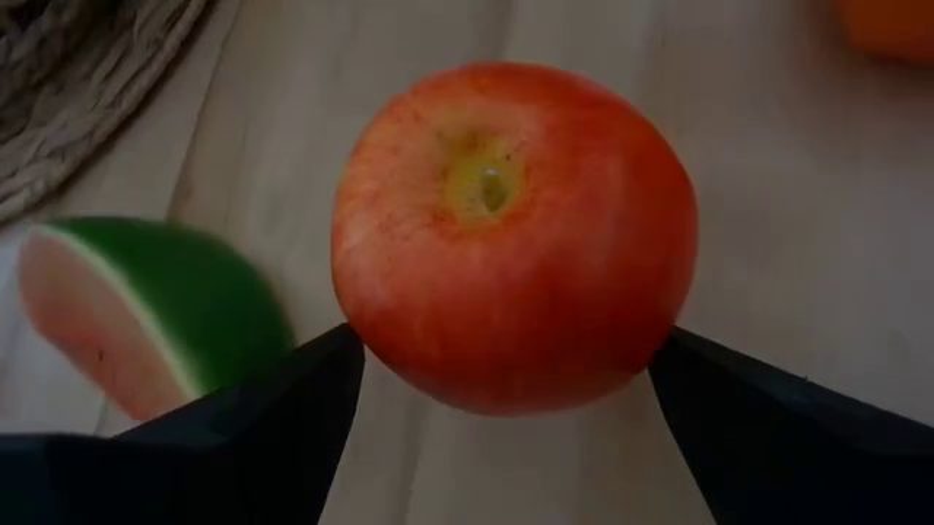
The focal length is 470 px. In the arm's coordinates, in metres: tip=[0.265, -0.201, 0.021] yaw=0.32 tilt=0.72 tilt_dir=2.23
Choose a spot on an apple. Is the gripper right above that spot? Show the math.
Apple: at (514, 228)
Where the gripper would land: (514, 348)
Gap right in the image ≈ 0.008 m
Gap up in the image ≈ 0.015 m
Image right, in the arm's axes = (cos(yaw), sin(yaw)) = (cos(0.32), sin(0.32)) = (0.949, 0.315)
Image up, in the arm's axes = (-sin(yaw), cos(yaw)) = (-0.315, 0.949)
Move = gap right × image right + gap up × image up = 0.008 × (0.949, 0.315) + 0.015 × (-0.315, 0.949) = (0.003, 0.017) m
New position = tip + move = (0.265, -0.201) + (0.003, 0.017) = (0.268, -0.184) m
Length of the move = √(0.003² + 0.017²) = 0.017 m
Lined up (within 0.02 m)? 0.017 < 0.02, so yes
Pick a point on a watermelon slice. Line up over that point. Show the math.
Watermelon slice: at (148, 299)
Where the gripper would land: (514, 348)
Gap right in the image ≈ -0.104 m
Gap up in the image ≈ 0.018 m
Image right, in the arm's axes = (cos(yaw), sin(yaw)) = (cos(0.32), sin(0.32)) = (0.949, 0.315)
Image up, in the arm's axes = (-sin(yaw), cos(yaw)) = (-0.315, 0.949)
Move = gap right × image right + gap up × image up = -0.104 × (0.949, 0.315) + 0.018 × (-0.315, 0.949) = (-0.104, -0.016) m
New position = tip + move = (0.265, -0.201) + (-0.104, -0.016) = (0.161, -0.217) m
Length of the move = √((-0.104)² + (-0.016)²) = 0.105 m
Lined up to begin with (within 0.02 m)? 0.105 ≥ 0.02, so no
